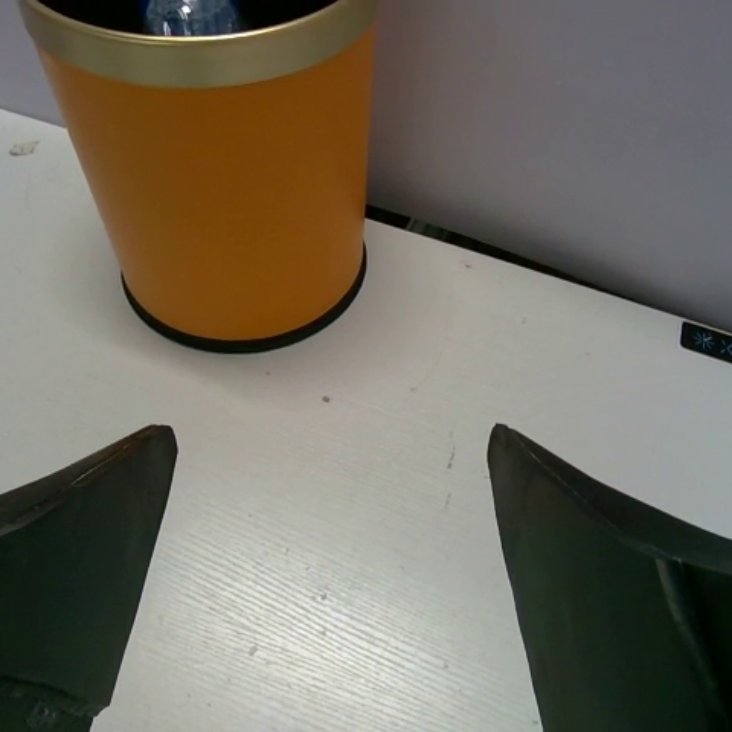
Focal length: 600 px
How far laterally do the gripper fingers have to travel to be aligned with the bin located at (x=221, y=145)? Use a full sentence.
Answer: The lateral shift required before the jaws line up with the bin is 3.0 in to the left.
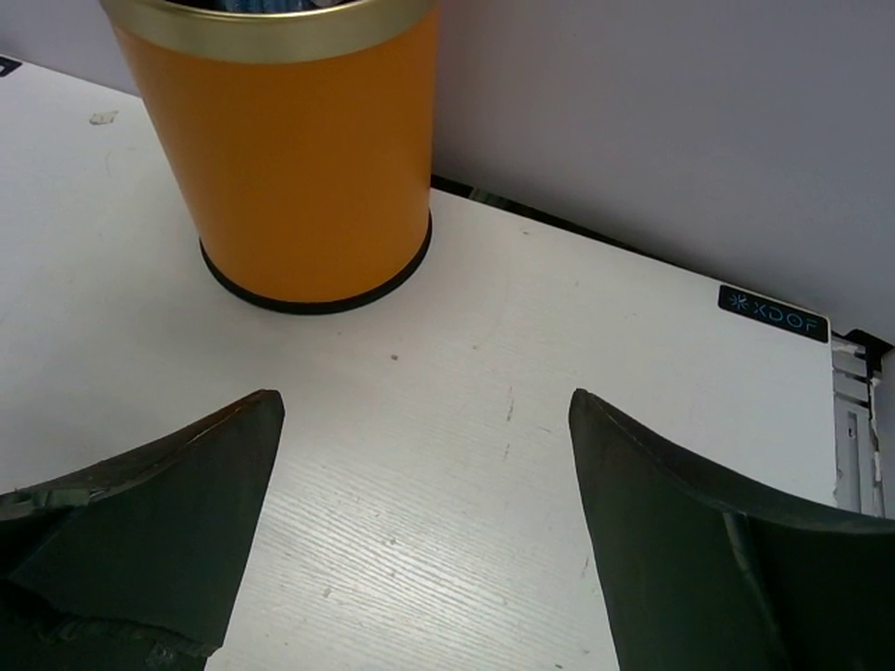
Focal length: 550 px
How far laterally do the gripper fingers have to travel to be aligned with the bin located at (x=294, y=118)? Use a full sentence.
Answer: The lateral shift required before the jaws line up with the bin is 3.6 in to the left.
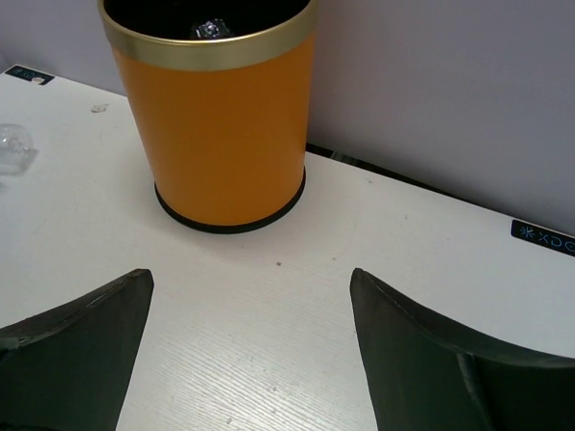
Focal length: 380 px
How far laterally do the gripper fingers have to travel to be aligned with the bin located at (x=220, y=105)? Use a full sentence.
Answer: The lateral shift required before the jaws line up with the bin is 1.6 in to the left.
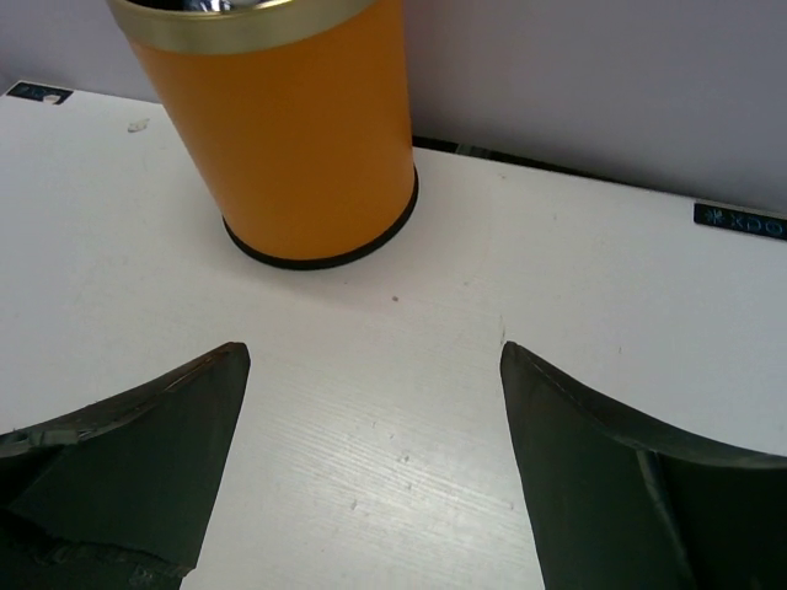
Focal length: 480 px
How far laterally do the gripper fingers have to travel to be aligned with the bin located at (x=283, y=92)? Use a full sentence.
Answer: The lateral shift required before the jaws line up with the bin is 2.9 in to the left.
